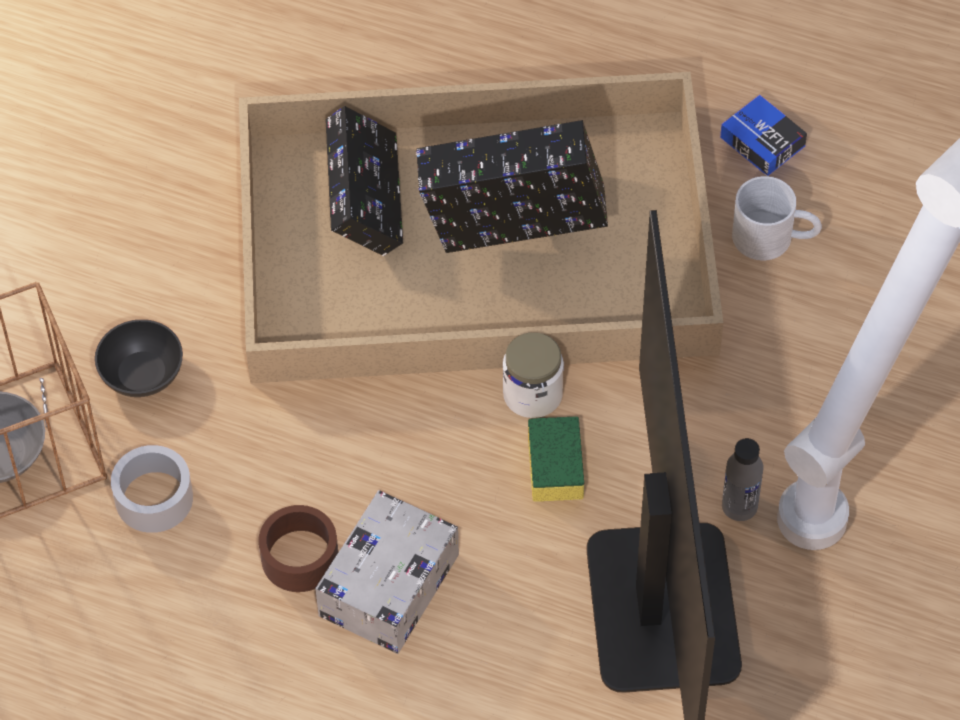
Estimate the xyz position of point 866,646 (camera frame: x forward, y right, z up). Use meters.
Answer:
(3.576, 0.465, -0.344)

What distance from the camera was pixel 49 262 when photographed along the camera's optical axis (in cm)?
388.7

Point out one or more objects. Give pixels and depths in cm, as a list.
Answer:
- sponge (555, 459): 367.3 cm

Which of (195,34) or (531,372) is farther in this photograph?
(195,34)

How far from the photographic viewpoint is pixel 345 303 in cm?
384.5

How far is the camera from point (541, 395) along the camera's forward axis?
12.150 ft

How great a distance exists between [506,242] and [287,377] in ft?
1.084

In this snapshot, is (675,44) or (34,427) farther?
(675,44)

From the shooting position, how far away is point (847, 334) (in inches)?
150.24

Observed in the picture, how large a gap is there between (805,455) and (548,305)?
49.3cm

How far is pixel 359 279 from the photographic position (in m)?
3.865

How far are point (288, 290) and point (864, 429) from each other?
0.762 metres

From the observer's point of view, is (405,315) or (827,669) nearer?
(827,669)

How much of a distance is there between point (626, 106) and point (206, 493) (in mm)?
793

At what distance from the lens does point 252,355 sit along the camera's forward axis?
3729 millimetres

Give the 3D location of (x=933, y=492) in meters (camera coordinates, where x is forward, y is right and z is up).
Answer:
(3.690, 0.562, -0.164)

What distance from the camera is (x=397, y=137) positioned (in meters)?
3.988

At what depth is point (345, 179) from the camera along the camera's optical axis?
3843 mm
